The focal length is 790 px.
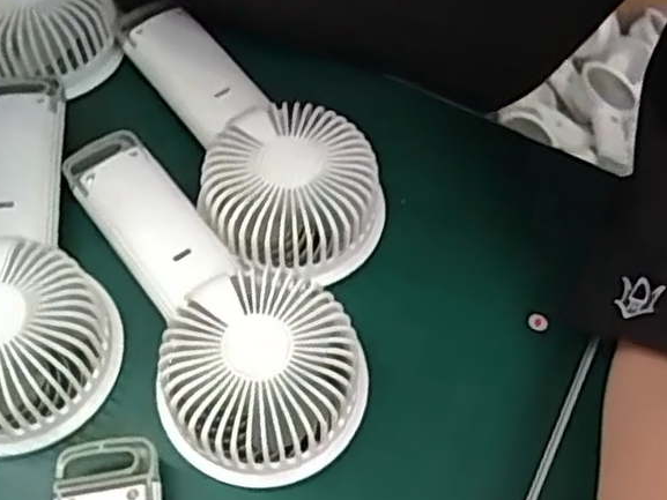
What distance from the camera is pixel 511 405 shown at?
356mm

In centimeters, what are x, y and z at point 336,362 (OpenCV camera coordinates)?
(0.1, 4.7, 33.0)

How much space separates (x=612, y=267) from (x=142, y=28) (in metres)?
0.260

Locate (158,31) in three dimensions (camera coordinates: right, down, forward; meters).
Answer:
(-0.090, -0.113, 0.406)

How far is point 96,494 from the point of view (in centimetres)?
29.5

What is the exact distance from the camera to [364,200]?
0.361m

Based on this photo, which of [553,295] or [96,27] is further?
[96,27]

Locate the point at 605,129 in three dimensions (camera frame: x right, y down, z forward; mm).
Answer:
(350, -155, 1021)

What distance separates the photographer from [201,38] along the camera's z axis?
1.322 ft

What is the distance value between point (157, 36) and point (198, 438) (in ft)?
0.676

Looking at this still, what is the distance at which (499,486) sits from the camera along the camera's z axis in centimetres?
33.8

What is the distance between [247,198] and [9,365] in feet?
0.403

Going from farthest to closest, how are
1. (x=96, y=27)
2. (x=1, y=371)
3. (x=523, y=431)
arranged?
1. (x=96, y=27)
2. (x=523, y=431)
3. (x=1, y=371)

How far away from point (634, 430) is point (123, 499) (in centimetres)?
19.0

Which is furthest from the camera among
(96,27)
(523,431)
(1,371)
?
(96,27)

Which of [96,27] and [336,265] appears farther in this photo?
[96,27]

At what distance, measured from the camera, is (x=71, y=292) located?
331mm

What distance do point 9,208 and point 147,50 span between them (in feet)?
0.368

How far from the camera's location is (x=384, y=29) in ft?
1.185

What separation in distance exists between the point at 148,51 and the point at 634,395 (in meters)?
0.283

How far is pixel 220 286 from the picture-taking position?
0.332 meters

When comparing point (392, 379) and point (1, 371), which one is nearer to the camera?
point (1, 371)

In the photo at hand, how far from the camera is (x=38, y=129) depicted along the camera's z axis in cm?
37.8
